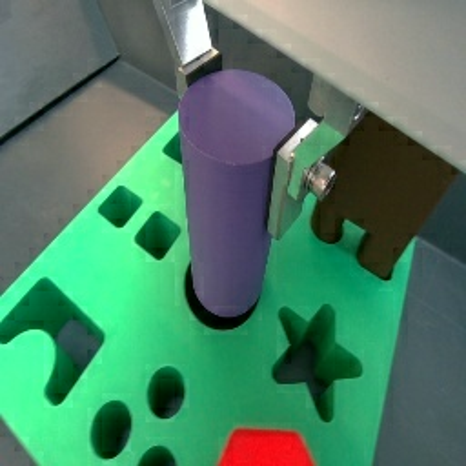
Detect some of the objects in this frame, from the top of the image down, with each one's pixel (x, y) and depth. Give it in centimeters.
dark brown block: [388, 184]; 16.5 cm
green shape sorter board: [106, 359]; 16.9 cm

